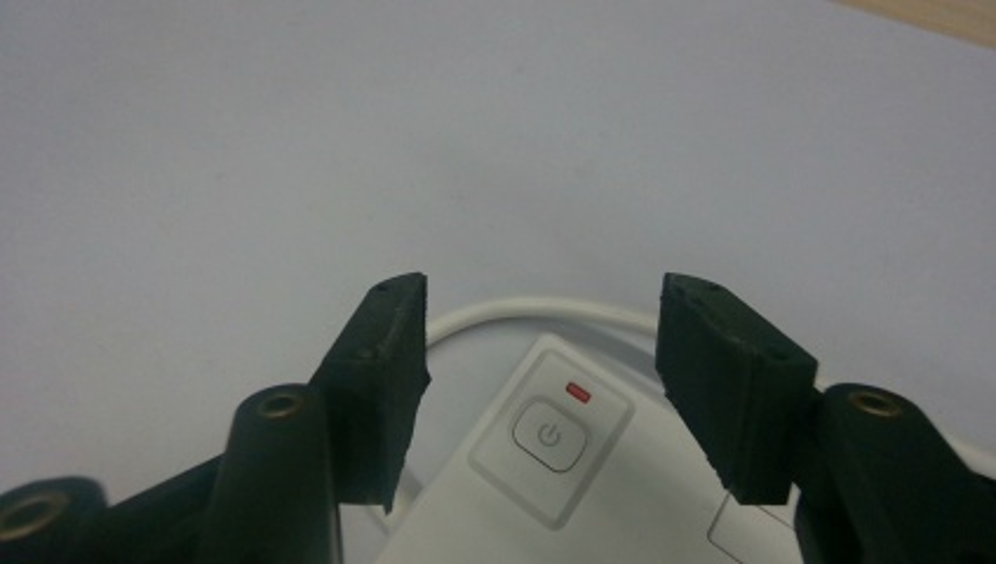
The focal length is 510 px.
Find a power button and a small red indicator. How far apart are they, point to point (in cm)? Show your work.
Power button: pixel (548, 433), depth ≈ 12.9 cm
Small red indicator: pixel (576, 391), depth ≈ 13.4 cm
Gap across the image ≈ 1.3 cm
Depth gap = 13.4 - 12.9 = 0.5 cm
Straight-line distance = √(gap across the image² + depth gap²) = √(1.3² + 0.5²) = 1.4 cm
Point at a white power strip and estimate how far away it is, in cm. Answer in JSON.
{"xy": [576, 482], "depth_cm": 12.4}
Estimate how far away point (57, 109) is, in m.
0.245
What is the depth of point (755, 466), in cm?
7.2
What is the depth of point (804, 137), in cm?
19.6
